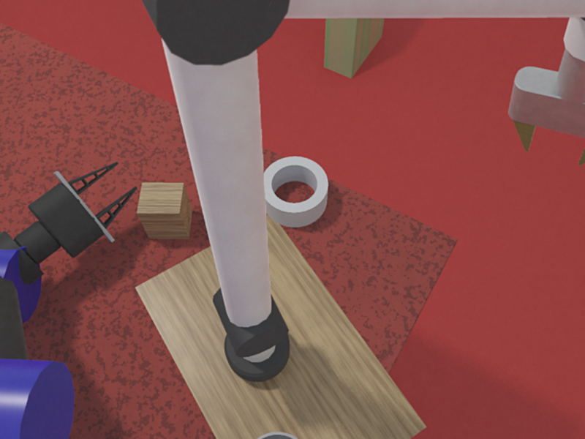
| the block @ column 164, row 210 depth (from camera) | 0.880 m |
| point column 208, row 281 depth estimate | 0.907 m |
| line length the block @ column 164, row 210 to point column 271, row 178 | 0.184 m |
